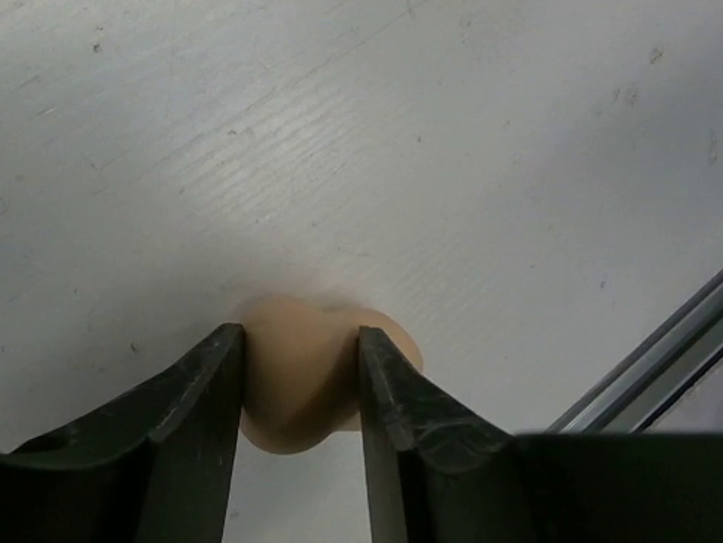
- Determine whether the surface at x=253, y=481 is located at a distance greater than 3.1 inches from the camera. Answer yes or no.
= Yes
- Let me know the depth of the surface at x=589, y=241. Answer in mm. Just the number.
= 215
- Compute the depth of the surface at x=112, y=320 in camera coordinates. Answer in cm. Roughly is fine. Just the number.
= 14
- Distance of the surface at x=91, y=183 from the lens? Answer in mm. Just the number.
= 130
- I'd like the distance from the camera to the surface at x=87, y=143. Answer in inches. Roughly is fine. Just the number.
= 5
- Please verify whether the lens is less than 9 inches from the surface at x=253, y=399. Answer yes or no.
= Yes
